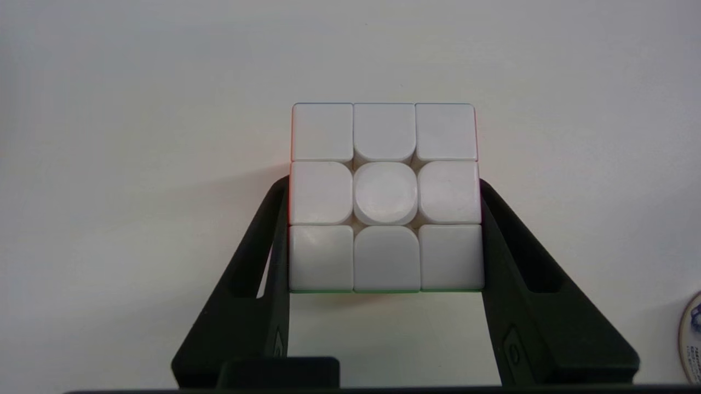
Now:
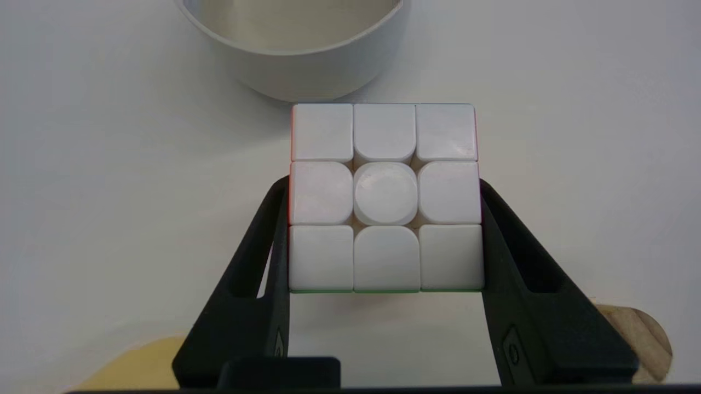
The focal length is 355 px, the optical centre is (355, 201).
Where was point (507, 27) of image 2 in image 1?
[134, 117]
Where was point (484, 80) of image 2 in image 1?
[77, 191]
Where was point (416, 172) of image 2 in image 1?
moved
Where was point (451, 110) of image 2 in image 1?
moved
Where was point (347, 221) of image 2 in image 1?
moved
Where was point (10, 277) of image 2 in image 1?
out of view
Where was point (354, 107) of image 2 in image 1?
moved
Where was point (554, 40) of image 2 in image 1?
[191, 142]
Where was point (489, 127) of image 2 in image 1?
[61, 262]
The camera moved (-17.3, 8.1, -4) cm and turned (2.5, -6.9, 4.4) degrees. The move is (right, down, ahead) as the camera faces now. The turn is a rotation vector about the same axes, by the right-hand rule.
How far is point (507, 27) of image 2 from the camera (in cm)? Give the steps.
Match in image 1: (134, 117)
Lens distortion: small
Corrected for the turn = (134, 117) rotated by (-2.5, 6.9, -4.4) degrees = (186, 152)
Shift in x = 186 - 507 = -321 px
Pixels from centre = 186 - 355 = -169 px
Depth = (focal length * move right - pixels from centre * move ahead) / shift = (355 * (-17.3) - (-169) * (-4)) / (-321) = (-6141.5 - 676) / (-321) = -6817.5 / (-321) = 21.2 cm
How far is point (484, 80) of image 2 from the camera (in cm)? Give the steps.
Match in image 1: (77, 191)
Lens distortion: small
Corrected for the turn = (77, 191) rotated by (-2.5, 6.9, -4.4) degrees = (141, 225)
Shift in x = 141 - 484 = -343 px
Pixels from centre = 141 - 355 = -214 px
Depth = (focal length * move right - pixels from centre * move ahead) / shift = (355 * (-17.3) - (-214) * (-4)) / (-343) = (-6141.5 - 856) / (-343) = -6997.5 / (-343) = 20.4 cm
